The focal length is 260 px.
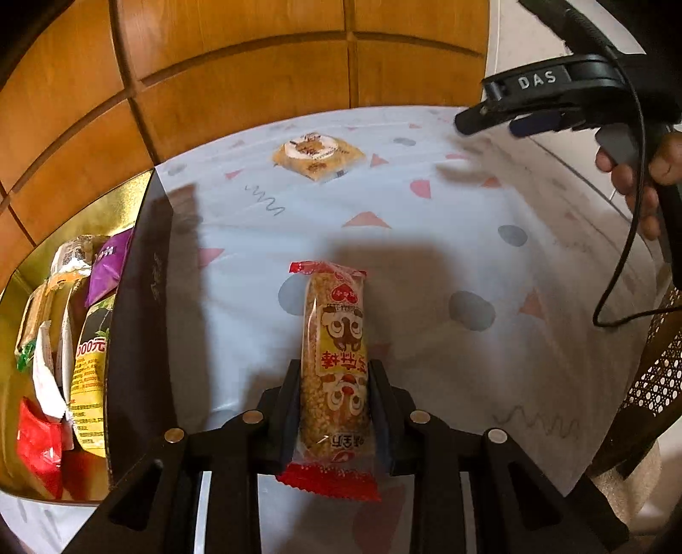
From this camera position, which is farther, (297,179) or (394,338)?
(297,179)

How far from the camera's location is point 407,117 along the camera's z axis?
0.366 meters

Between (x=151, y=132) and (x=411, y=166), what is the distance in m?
0.428

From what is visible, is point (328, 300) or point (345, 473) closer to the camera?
point (345, 473)

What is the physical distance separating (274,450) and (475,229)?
20.4cm

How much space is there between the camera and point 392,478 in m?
0.093

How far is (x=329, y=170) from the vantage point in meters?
0.229

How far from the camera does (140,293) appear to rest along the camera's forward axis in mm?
116

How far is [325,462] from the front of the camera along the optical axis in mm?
84

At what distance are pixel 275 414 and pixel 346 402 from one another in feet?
0.090

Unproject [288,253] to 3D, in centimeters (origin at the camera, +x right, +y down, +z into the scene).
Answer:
(-3.3, -3.0, 17.8)

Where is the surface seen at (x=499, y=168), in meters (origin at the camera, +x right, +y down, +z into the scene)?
(0.212, -0.167, 0.261)

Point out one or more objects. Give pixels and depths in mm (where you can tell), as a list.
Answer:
- black cable [616, 275]
- patterned tablecloth [426, 255]: 170 mm
- square yellow pastry packet [317, 156]: 234 mm
- woven cane chair [656, 383]
- long rice-crisp bar [334, 341]: 106 mm

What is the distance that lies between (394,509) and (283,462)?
63 millimetres

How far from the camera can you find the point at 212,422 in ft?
0.362

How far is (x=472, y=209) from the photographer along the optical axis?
0.203 m

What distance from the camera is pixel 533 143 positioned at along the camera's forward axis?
0.348 m

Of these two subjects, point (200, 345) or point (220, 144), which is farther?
point (220, 144)
